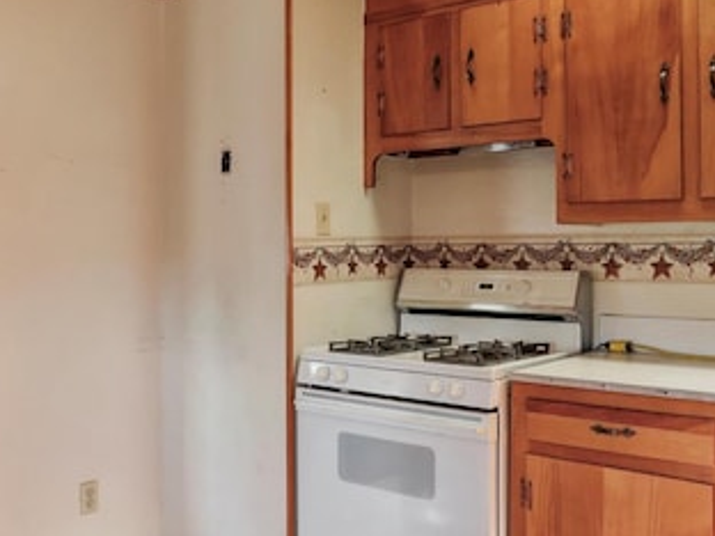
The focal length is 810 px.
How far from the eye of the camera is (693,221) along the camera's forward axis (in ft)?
7.61

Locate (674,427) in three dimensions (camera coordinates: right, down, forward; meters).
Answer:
(0.79, 0.40, 2.02)

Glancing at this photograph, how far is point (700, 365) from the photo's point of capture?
2425 mm

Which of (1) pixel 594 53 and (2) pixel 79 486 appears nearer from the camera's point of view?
(1) pixel 594 53

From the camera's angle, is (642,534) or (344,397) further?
(344,397)

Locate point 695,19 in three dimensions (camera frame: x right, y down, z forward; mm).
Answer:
(948, -698, 2235)

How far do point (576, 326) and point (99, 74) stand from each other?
1.95 metres

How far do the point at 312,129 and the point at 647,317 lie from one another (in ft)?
4.23

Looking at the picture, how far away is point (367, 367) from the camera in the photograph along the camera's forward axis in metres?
2.58

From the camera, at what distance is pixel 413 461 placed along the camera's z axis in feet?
8.08

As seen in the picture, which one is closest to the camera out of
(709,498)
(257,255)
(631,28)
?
(709,498)

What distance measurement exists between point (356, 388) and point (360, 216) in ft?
2.35

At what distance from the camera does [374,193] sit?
10.1 ft

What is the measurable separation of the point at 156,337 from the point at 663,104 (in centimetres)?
204

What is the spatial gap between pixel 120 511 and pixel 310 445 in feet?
2.91

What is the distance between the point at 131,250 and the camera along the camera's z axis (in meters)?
3.12

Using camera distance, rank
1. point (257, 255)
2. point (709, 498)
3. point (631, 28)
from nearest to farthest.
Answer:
point (709, 498)
point (631, 28)
point (257, 255)

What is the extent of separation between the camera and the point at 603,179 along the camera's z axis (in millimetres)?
2424

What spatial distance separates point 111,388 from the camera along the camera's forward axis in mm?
3070

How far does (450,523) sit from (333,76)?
1558 millimetres

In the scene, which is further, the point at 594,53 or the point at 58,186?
the point at 58,186

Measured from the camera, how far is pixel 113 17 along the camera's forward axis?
305cm

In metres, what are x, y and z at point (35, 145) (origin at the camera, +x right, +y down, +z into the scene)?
(-1.12, -0.43, 2.83)
